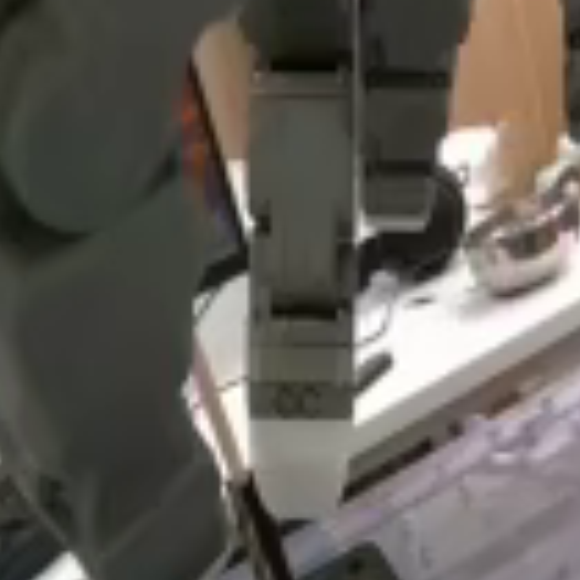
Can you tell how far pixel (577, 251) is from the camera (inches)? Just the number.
29.2
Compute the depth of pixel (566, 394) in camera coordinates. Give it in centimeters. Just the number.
30.7
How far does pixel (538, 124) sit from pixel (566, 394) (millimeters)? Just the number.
2418
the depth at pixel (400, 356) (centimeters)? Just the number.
70.2
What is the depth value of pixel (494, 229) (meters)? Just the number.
0.746
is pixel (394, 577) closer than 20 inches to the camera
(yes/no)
Yes
